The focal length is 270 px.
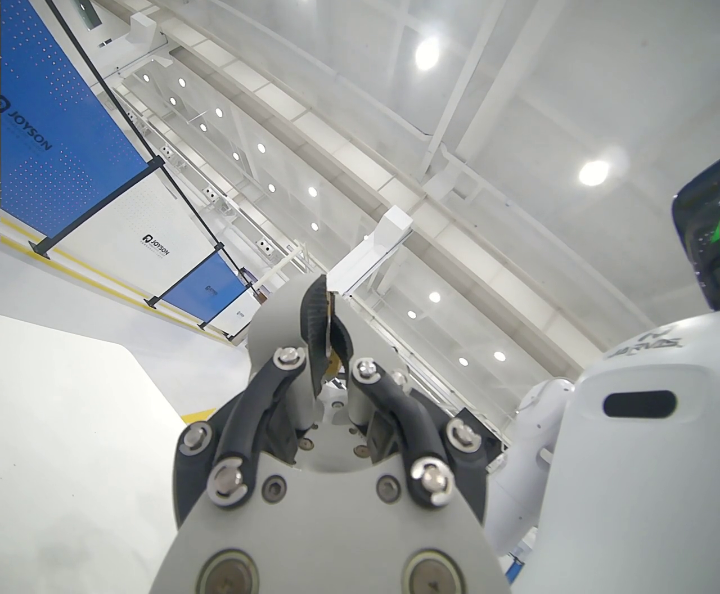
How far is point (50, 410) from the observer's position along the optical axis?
315 millimetres

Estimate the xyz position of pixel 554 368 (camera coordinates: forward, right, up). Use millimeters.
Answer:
(5001, 4125, -1304)

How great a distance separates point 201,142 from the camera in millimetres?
7218

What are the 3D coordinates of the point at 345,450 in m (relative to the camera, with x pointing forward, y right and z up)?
(0.102, 0.002, -0.058)

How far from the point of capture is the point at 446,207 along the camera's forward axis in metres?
5.044

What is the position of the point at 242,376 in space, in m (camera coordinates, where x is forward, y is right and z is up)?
(4.067, -1.506, -1.149)

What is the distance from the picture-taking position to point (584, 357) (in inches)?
180.31

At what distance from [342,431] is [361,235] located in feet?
21.091

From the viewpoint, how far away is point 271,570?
52 millimetres

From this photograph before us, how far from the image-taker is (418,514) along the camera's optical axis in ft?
0.201

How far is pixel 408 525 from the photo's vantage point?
60 millimetres

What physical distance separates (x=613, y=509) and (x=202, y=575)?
1.091 feet

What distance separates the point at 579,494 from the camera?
0.773 ft

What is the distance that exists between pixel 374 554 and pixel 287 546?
1.9 centimetres

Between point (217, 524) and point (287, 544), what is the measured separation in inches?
0.67

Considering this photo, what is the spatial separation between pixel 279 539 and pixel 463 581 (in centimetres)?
3.9

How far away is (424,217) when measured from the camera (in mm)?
5179
